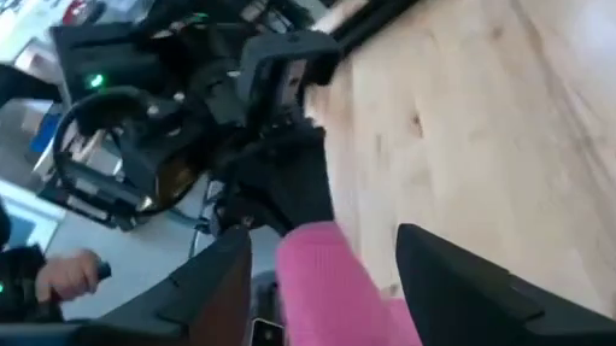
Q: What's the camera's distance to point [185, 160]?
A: ~23.9cm
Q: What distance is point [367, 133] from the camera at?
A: ~48.7cm
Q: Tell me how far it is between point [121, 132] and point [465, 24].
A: ~38.9cm
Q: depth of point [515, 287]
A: ~6.9cm
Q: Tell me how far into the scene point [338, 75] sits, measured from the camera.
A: ~61.1cm
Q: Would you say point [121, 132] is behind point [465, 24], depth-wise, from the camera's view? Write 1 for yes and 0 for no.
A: 0
